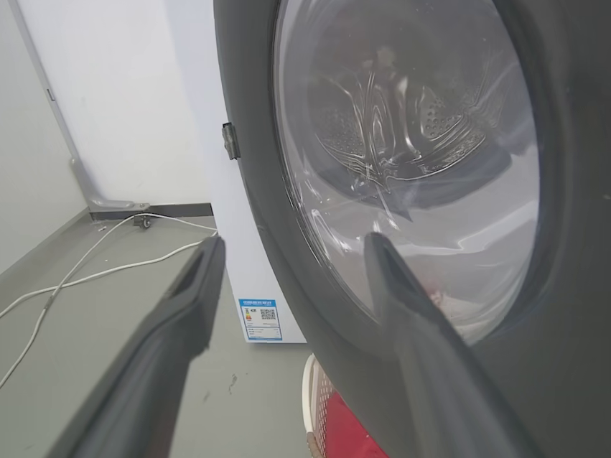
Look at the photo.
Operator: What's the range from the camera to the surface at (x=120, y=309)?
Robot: About 87.9 centimeters
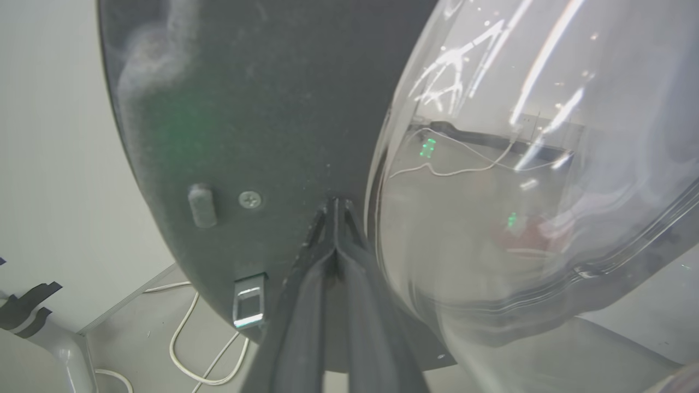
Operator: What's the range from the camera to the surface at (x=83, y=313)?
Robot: About 57.6 centimeters
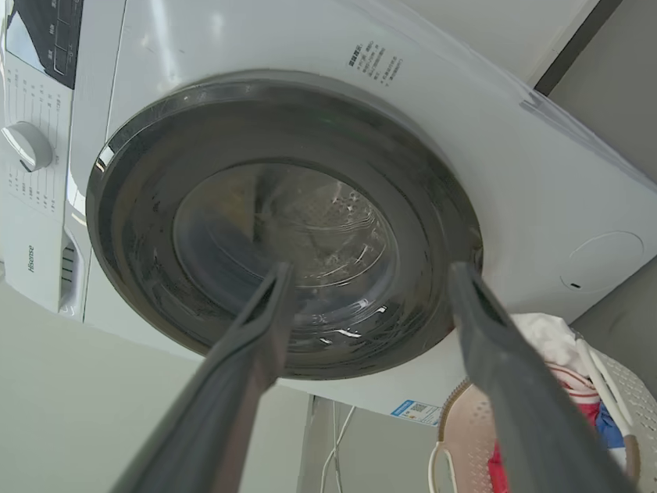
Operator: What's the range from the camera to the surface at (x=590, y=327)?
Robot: About 57.4 centimeters
